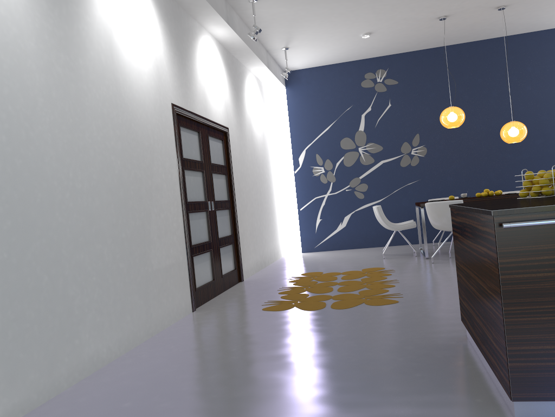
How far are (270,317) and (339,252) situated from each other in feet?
15.7

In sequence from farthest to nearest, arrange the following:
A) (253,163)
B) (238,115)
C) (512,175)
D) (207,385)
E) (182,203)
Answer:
(512,175) → (253,163) → (238,115) → (182,203) → (207,385)

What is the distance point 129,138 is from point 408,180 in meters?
6.12

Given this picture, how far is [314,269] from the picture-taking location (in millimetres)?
6905

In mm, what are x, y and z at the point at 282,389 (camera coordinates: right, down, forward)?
(24, 945, 2521)

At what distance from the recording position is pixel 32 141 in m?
2.77

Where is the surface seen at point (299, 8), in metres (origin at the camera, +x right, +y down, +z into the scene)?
(0.29, -2.62, 6.32)

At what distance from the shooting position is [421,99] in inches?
343

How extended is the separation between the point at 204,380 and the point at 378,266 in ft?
13.6

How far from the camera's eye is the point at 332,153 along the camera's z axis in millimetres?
9094

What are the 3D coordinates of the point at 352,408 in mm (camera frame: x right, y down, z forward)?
(344, 915, 2203)

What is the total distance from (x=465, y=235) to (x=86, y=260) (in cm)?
235

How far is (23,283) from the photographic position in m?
2.59

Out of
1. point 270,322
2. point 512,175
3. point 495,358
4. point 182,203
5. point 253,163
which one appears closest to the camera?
point 495,358

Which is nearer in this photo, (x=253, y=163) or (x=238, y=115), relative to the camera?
(x=238, y=115)

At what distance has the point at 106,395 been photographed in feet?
8.83

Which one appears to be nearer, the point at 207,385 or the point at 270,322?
the point at 207,385

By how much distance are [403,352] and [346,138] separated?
6510 millimetres

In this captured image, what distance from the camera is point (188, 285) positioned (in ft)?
15.4

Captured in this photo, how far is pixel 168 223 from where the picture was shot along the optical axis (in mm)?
4399

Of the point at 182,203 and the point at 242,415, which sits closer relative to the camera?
the point at 242,415

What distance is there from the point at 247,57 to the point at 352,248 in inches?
158

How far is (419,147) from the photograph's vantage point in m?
8.75
